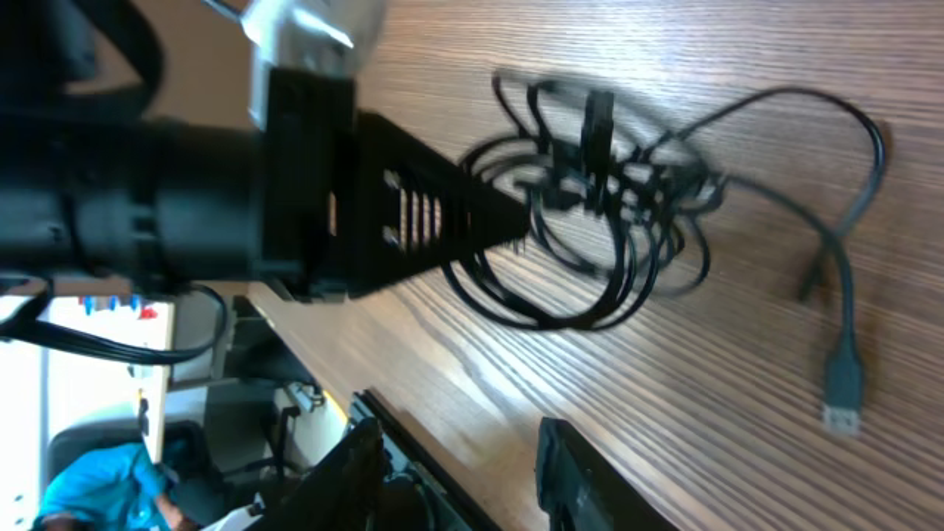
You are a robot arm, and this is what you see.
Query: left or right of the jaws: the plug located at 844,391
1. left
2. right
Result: 2
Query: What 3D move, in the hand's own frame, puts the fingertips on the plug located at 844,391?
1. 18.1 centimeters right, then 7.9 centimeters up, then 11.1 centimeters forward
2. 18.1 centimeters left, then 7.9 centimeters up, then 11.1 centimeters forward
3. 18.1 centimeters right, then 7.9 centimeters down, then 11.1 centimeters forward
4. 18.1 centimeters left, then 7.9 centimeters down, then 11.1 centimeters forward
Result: 3
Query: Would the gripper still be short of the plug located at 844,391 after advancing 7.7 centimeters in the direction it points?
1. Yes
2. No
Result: 1
